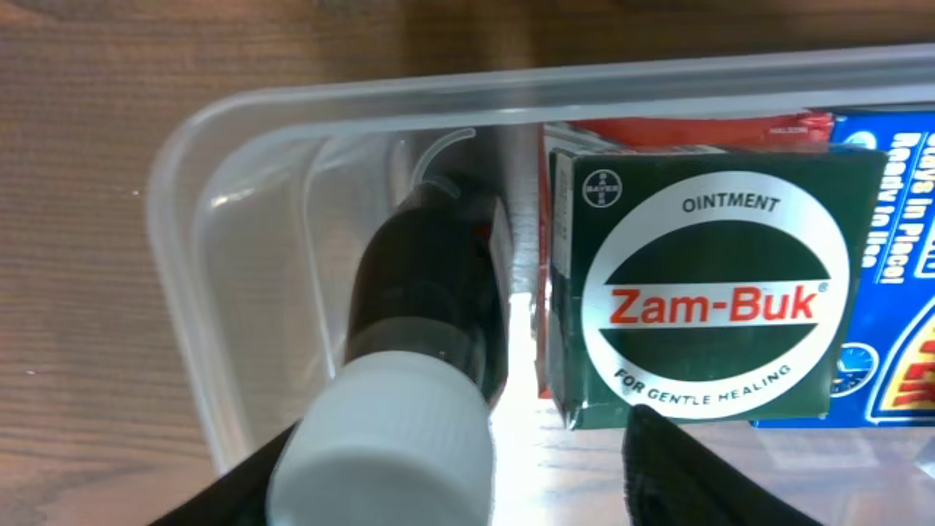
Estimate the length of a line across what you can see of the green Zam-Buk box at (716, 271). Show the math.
Real size ~ 6.1 cm
Edges: (716, 150), (718, 418)
Apparent size = sqrt((718 - 716)**2 + (418 - 150)**2) = 268 px
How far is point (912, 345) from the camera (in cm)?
14.4
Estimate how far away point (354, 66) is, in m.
0.150
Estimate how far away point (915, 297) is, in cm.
13.7
